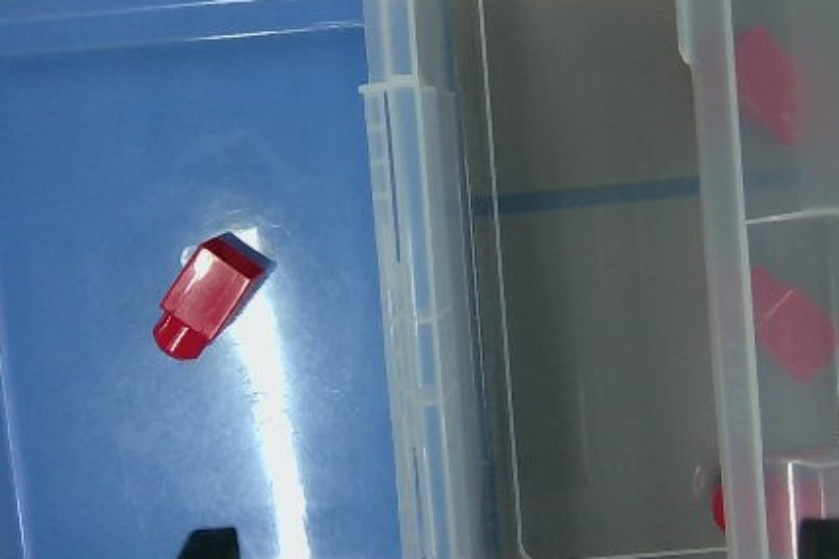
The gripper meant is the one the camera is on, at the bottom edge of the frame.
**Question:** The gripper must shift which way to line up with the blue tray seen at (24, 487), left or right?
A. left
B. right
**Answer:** A

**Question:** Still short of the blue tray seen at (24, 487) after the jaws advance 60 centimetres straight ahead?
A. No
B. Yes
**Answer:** A

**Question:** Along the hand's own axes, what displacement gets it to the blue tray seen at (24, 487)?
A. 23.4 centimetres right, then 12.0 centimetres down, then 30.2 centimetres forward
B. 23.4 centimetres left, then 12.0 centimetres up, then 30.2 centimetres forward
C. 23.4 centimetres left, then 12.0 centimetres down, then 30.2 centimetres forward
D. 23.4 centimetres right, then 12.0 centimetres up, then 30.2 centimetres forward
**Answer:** C

